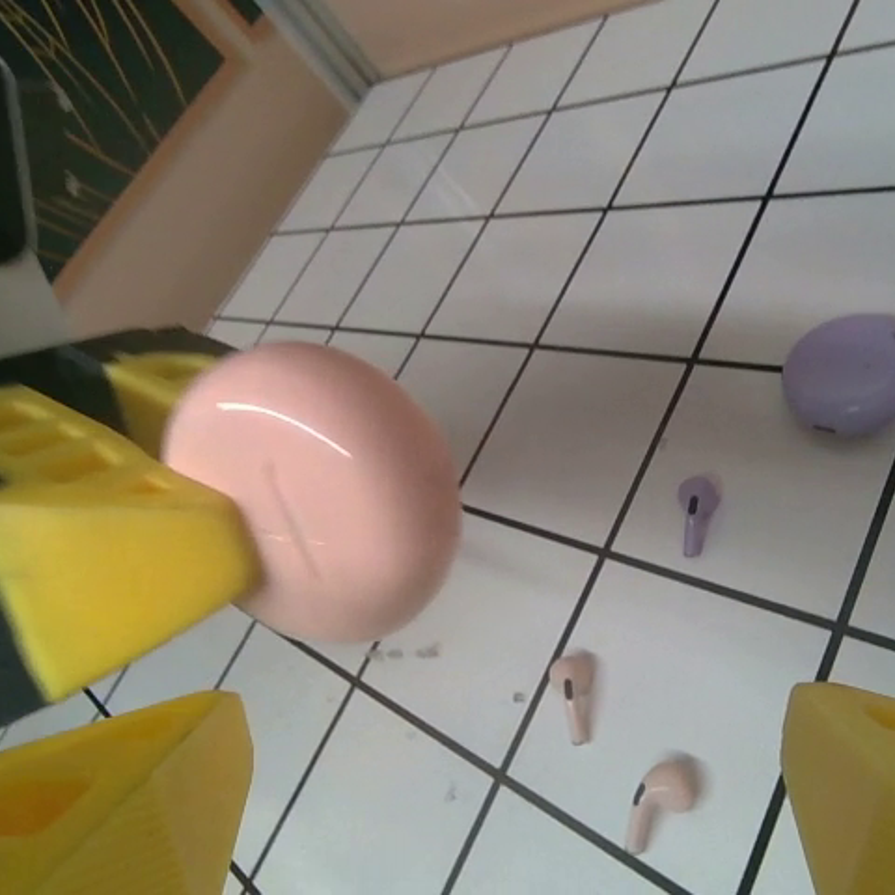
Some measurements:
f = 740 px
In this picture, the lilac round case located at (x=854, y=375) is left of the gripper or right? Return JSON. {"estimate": "right"}
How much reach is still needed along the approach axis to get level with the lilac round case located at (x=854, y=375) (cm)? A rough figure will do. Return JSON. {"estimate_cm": 19}
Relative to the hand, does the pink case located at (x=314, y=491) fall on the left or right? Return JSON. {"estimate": "left"}
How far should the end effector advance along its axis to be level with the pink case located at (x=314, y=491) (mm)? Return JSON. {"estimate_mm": 20}
